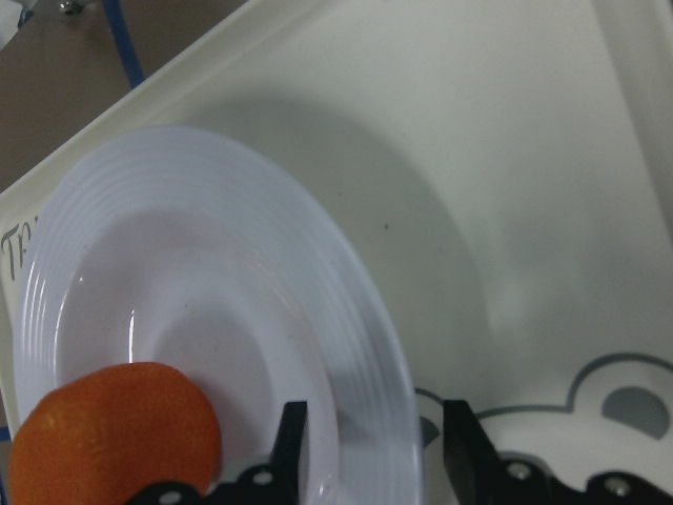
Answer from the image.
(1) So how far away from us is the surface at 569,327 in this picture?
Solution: approximately 14.5 centimetres
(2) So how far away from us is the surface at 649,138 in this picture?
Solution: approximately 13.3 centimetres
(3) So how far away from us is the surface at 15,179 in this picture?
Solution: approximately 30.6 centimetres
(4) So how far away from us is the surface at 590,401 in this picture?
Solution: approximately 14.4 centimetres
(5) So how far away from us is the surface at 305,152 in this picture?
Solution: approximately 19.1 centimetres
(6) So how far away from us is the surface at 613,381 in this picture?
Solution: approximately 14.0 centimetres
